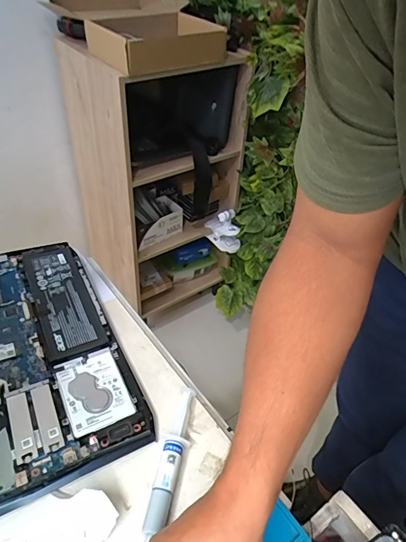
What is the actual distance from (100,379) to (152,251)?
83.0 cm

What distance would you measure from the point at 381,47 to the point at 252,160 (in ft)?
3.298

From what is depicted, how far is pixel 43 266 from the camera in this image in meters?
0.614

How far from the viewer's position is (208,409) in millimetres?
500

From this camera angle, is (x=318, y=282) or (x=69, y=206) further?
(x=69, y=206)

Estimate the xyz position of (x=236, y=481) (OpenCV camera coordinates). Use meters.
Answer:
(0.027, 0.165, 0.314)

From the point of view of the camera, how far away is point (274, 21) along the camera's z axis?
93.9 cm

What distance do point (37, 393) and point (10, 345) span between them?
8.2 cm

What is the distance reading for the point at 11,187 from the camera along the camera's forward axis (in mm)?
1382

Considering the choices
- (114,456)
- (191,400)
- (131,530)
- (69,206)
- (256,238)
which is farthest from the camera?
(69,206)

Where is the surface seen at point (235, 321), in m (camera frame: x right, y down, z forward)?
(0.129, 0.199, 1.563)

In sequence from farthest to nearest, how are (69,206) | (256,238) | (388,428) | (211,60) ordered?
(69,206)
(256,238)
(211,60)
(388,428)

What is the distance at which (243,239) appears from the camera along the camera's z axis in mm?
1280

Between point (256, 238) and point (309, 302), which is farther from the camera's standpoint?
point (256, 238)

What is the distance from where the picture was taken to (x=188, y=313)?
1602 mm

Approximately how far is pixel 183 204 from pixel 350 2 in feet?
3.714

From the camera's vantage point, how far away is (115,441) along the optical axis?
425 mm

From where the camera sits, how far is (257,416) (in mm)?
330

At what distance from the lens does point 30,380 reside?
0.471m

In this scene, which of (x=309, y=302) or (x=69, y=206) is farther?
(x=69, y=206)

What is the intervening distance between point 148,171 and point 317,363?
862 mm

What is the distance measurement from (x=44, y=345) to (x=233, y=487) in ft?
1.022

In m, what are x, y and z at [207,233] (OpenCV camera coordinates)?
(0.017, -0.130, 1.381)
